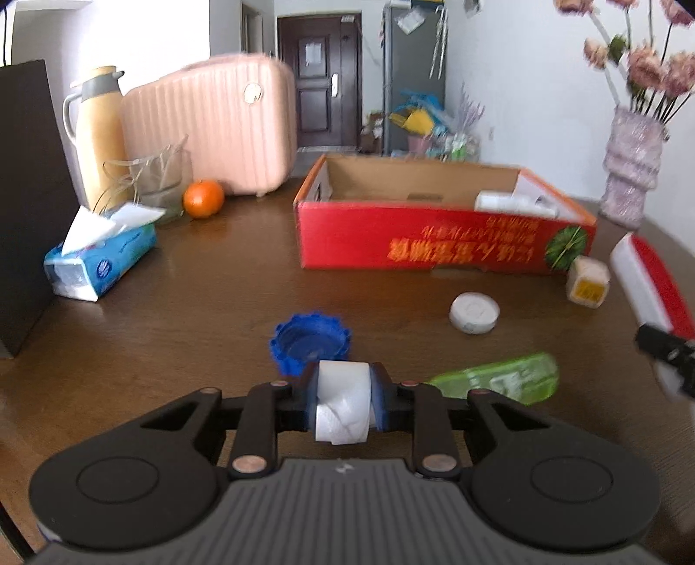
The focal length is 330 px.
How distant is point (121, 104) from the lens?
0.392 m

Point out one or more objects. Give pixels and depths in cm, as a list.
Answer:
- white tape roll (343,407): 11.8 cm
- green plastic case (508,376): 17.0 cm
- pink suitcase (213,126): 43.8 cm
- tissue pack (98,263): 27.7 cm
- orange (203,199): 43.2 cm
- blue ridged cap (311,341): 22.9 cm

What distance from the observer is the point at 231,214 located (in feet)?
1.519

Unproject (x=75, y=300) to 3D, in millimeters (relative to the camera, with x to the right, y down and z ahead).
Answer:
(-322, 12, 289)

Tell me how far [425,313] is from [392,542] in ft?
0.786

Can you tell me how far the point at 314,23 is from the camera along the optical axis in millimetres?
3396

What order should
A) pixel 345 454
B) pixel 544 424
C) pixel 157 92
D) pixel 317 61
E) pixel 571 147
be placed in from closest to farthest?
pixel 544 424 → pixel 345 454 → pixel 157 92 → pixel 571 147 → pixel 317 61

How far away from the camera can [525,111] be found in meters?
1.203

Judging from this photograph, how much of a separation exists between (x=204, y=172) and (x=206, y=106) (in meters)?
0.114

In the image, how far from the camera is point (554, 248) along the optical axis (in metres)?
0.295

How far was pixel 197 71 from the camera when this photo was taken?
1.255 ft

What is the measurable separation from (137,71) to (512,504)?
10.884ft

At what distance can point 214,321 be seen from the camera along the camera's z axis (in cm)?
26.3

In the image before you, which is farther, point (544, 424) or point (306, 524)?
point (544, 424)

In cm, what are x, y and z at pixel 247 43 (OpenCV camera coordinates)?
(-112.6, -283.0, 280.9)

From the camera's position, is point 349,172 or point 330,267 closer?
point 330,267

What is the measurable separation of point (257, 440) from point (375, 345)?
0.178 m

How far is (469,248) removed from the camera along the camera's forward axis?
0.304 metres
